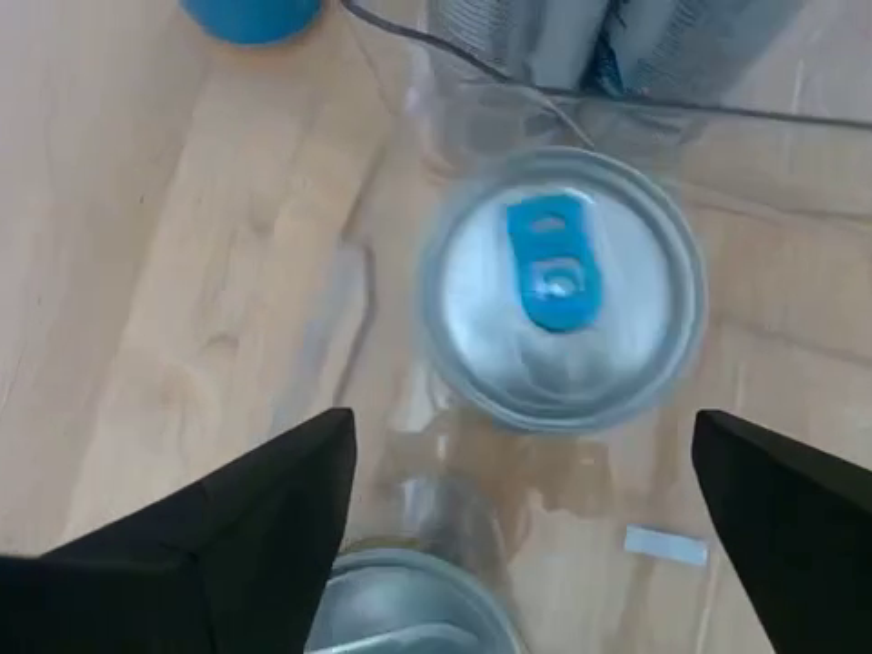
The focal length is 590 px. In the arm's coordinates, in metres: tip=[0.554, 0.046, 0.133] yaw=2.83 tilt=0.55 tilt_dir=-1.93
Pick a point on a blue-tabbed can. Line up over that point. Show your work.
Blue-tabbed can: at (560, 289)
Spot straight below the gripper: (536, 434)
Gap right in the image ≈ 0.004 m
Gap up in the image ≈ 0.024 m
Image right, in the arm's axes = (cos(yaw), sin(yaw)) = (cos(2.83), sin(2.83)) = (-0.952, 0.307)
Image up, in the arm's axes = (-sin(yaw), cos(yaw)) = (-0.307, -0.952)
Move = gap right * image right + gap up * image up = 0.004 * (-0.952, 0.307) + 0.024 * (-0.307, -0.952) = (-0.011, -0.022) m
Goal = tip + move = (0.554, 0.046) + (-0.011, -0.022) = (0.543, 0.024) m
Length of the move = sqrt((-0.011)^2 + (-0.022)^2) = 0.025 m
Lined up to begin with (within 0.02 m)? 0.025 >= 0.02, so no
